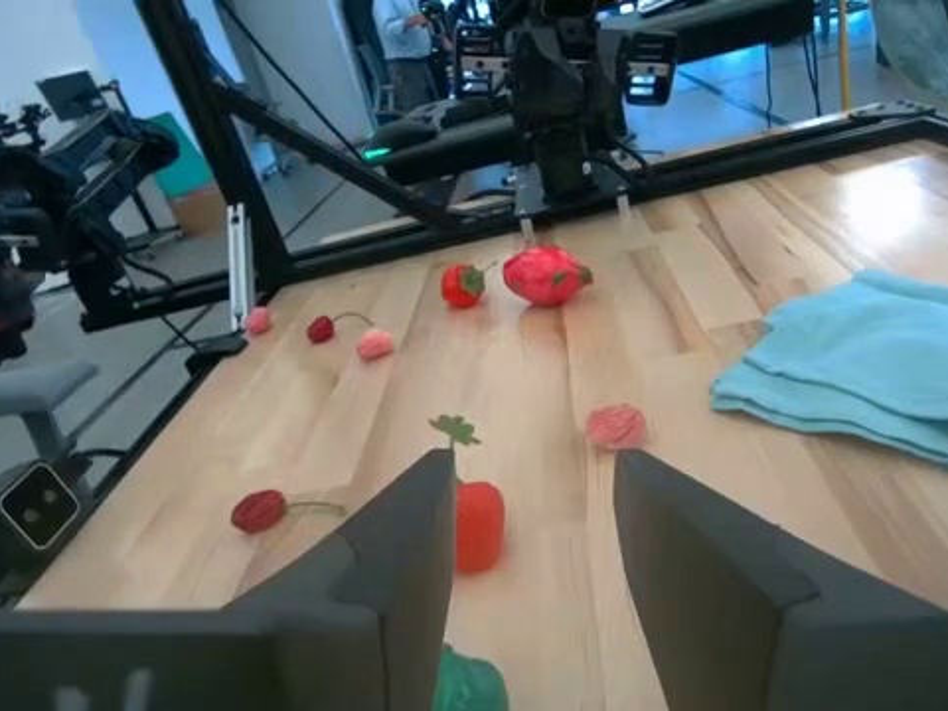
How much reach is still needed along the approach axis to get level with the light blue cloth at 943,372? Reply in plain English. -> The remaining forward travel before the fingers are even with the light blue cloth at 943,372 is 19.9cm.
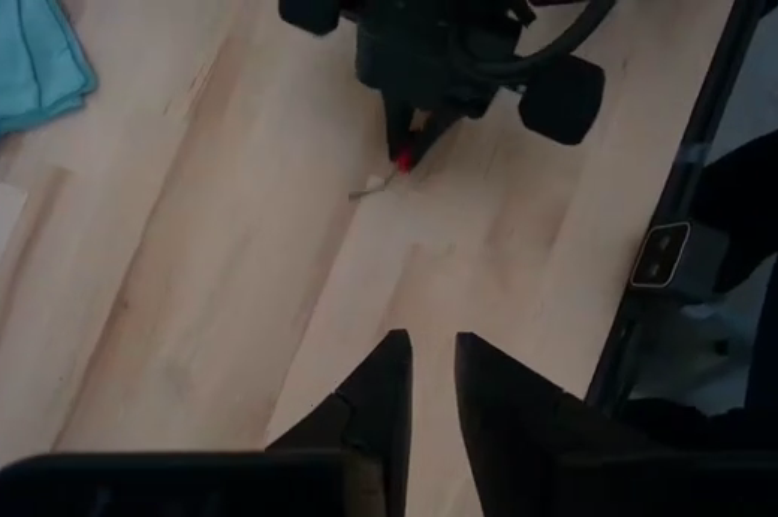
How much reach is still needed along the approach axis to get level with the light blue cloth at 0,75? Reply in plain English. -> The remaining forward travel before the fingers are even with the light blue cloth at 0,75 is 28.0cm.
